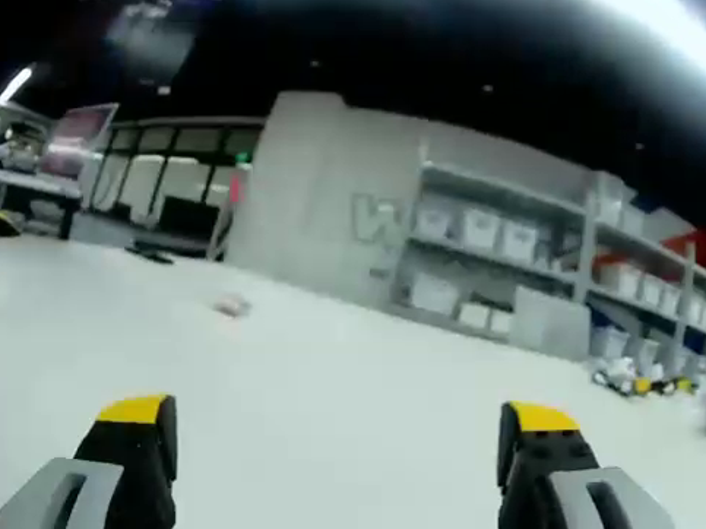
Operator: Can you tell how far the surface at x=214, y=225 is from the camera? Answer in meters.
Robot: 2.897
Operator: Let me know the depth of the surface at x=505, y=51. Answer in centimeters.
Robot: 183.9
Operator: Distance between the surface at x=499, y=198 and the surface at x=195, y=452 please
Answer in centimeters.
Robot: 270.4
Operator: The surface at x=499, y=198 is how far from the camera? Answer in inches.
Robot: 94.2
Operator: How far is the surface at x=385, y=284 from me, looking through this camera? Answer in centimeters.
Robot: 287.6
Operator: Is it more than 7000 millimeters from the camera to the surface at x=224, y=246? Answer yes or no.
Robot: No.
